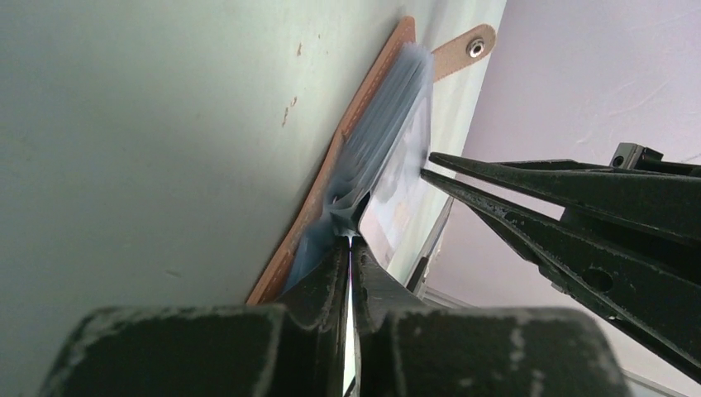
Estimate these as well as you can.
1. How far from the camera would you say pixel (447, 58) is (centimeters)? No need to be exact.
18 centimeters or so.
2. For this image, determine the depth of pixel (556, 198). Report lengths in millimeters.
The depth is 135 millimeters.
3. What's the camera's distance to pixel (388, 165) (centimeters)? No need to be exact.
Looks like 13 centimeters.
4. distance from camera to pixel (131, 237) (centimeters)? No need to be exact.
Roughly 6 centimeters.
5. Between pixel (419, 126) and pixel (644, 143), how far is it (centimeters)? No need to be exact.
Close to 54 centimeters.
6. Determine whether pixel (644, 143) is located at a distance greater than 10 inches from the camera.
Yes.
